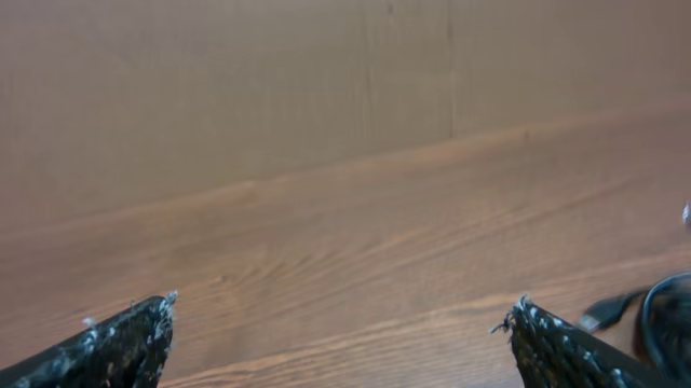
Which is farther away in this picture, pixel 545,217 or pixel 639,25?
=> Pixel 639,25.
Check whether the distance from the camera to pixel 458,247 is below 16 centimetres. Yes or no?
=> No.
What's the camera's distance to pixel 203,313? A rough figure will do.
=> Around 35 centimetres.
